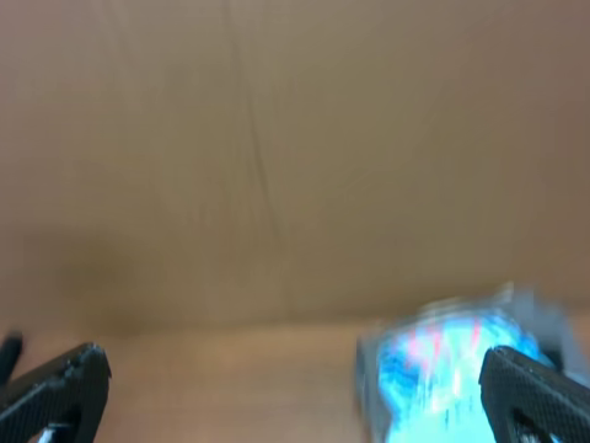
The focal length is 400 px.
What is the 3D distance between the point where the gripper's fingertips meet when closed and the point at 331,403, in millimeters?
558

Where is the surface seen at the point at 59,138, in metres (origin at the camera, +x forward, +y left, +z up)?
(0.528, 0.315, 0.111)

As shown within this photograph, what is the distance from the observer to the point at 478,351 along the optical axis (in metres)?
0.468

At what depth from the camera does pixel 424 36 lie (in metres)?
0.442

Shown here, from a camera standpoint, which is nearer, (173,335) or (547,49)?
(547,49)

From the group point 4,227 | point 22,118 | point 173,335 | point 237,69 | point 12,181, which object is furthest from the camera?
point 173,335

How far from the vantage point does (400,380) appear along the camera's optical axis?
465 mm

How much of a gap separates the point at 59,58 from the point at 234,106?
0.211 m

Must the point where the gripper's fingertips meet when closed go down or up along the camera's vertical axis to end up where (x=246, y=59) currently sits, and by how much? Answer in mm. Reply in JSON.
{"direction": "up", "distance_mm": 223}

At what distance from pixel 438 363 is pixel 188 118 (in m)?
0.427

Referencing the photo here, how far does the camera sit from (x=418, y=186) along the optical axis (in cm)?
55.7

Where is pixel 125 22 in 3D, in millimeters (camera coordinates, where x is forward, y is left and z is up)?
(442, 189, 223)

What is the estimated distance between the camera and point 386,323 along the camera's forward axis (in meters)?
0.705

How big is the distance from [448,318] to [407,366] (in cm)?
11.0

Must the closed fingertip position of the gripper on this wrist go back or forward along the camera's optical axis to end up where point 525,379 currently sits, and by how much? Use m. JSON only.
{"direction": "back", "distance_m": 0.017}

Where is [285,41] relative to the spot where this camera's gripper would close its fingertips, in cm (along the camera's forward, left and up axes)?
(35.5, 1.0, 23.9)

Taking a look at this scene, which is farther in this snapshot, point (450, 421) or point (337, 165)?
point (337, 165)

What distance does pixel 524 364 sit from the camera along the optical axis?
0.080m

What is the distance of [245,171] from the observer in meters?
0.552

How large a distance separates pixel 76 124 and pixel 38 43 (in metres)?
0.101

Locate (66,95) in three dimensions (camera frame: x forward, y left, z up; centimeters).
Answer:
(49.4, 28.5, 15.8)

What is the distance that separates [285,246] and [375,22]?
0.338m

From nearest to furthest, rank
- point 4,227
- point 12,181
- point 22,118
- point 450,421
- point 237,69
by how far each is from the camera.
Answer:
point 450,421, point 237,69, point 22,118, point 12,181, point 4,227

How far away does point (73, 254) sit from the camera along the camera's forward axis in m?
0.654

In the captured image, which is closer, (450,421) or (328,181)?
(450,421)

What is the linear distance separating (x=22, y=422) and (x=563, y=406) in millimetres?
91

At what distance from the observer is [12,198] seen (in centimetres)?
59.2
